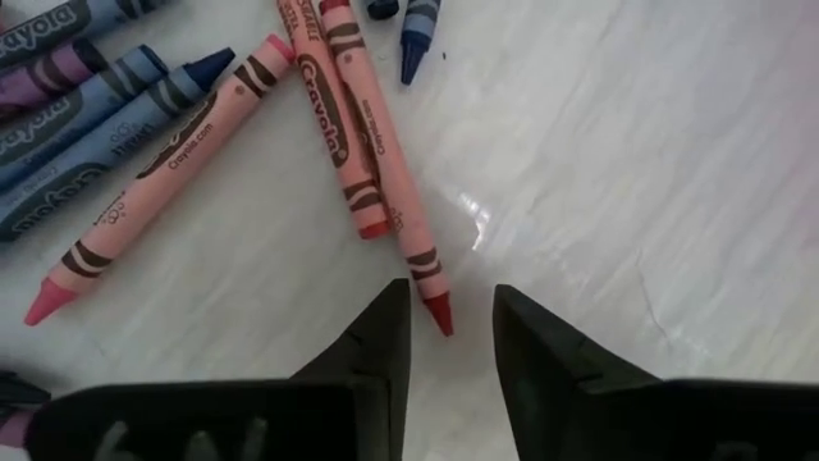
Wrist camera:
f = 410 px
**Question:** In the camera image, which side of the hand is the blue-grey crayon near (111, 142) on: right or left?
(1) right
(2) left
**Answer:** 2

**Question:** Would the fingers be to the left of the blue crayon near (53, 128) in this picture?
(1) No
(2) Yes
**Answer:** 1

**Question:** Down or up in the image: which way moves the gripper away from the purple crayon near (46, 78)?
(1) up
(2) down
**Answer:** 2

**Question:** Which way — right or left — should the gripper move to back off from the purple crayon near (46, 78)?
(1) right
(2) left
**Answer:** 1

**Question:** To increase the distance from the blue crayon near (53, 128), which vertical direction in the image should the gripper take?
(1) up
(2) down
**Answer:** 2

